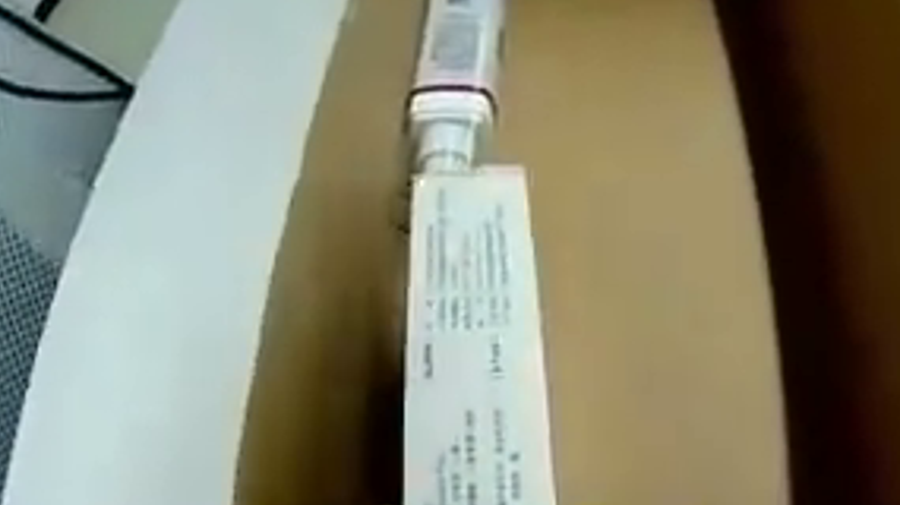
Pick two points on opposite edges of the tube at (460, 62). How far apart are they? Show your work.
Real size ≈ 2.6 cm
Edge pixels: (422, 59), (497, 66)
Size in pixels = √((497 − 422)² + (66 − 59)²) = 75 px
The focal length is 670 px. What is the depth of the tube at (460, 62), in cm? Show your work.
Distance from the camera = focal length × real size ÷ size in pixels = 670 × 2.6 ÷ 75 = 23.2 cm
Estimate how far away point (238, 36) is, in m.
0.286
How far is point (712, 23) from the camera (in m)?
0.266
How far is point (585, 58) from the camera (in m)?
0.257
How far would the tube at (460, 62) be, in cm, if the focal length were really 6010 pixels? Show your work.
Distance from the camera = focal length × real size ÷ size in pixels = 6010 × 2.6 ÷ 75 = 208.3 cm
